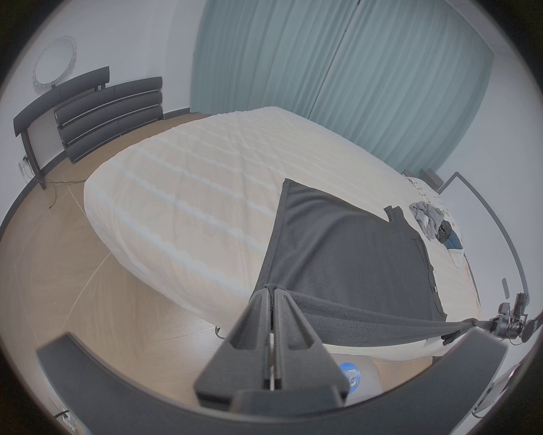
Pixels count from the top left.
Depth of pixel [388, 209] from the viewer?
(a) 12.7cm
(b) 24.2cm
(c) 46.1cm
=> (c)
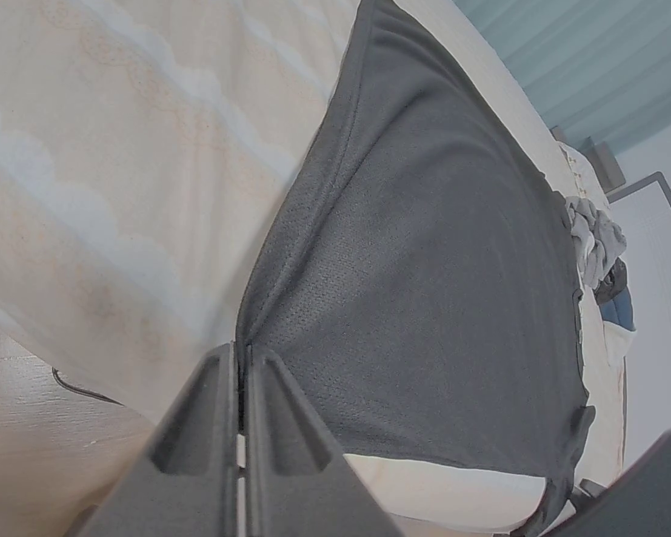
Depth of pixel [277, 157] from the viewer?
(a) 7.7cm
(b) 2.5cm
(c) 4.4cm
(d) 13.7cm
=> (d)
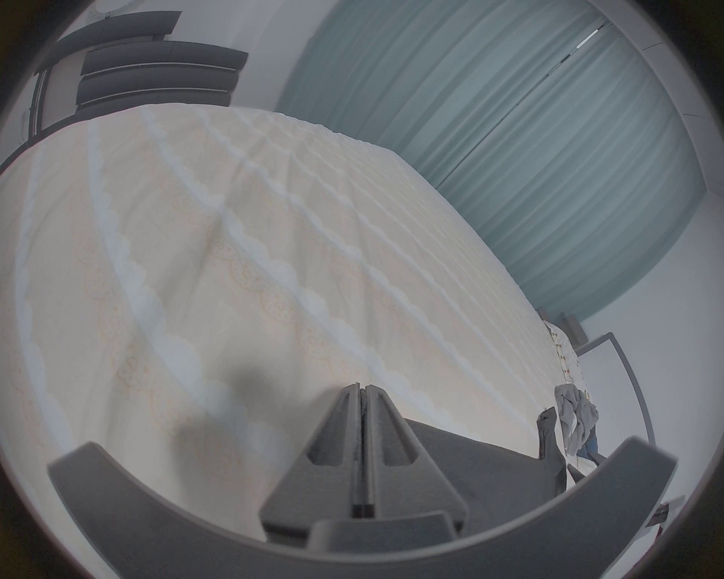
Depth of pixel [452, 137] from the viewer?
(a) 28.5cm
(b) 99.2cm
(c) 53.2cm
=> (b)
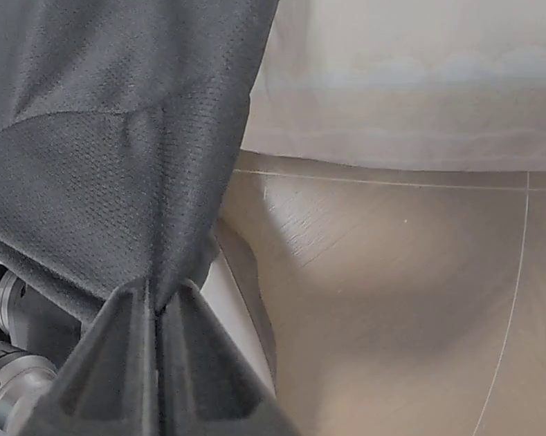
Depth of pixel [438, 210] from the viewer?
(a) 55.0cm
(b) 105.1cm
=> (a)
